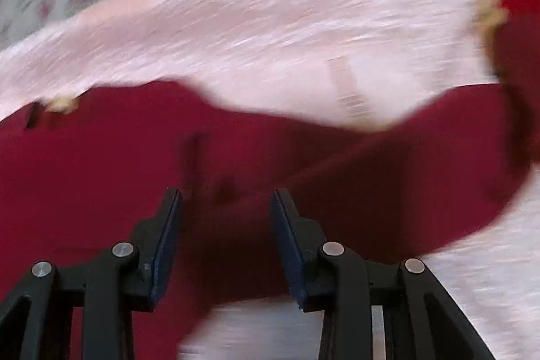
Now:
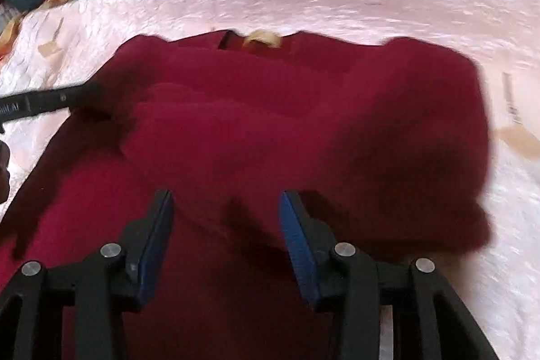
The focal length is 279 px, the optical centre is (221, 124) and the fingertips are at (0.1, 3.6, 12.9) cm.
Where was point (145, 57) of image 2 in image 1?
out of view
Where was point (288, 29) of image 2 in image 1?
[83, 85]
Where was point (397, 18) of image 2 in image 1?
[184, 39]
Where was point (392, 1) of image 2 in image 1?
[171, 23]
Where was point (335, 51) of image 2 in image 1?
[118, 102]
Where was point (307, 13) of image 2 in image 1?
[96, 63]
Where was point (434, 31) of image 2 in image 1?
[231, 39]
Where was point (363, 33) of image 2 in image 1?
[150, 68]
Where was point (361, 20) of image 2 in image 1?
[148, 53]
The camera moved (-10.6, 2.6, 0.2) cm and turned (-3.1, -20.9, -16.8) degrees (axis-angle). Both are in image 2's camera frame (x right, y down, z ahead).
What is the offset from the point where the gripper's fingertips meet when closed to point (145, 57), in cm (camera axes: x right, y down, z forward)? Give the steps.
In image 1: out of view, so can't triangulate
Estimated depth ≈ 31.1 cm
Right of the camera ≈ -8.9 cm
Down from the camera ≈ -7.8 cm
From the fingertips = (right, down, depth) - fingertips = (-8.9, -7.8, 31.1) - (0.1, 3.6, 12.9) = (-9.0, -11.4, 18.2) cm
Is that point where the fingertips would close? no
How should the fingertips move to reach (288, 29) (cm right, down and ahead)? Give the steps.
In image 1: (83, 85)
Lens distortion: too large to triangulate
Estimated depth ≈ 31.8 cm
Right of the camera ≈ 8.1 cm
Down from the camera ≈ -11.6 cm
From the fingertips = (right, down, depth) - fingertips = (8.1, -11.6, 31.8) - (0.1, 3.6, 12.9) = (8.0, -15.2, 18.9) cm
Is that point where the fingertips would close? no
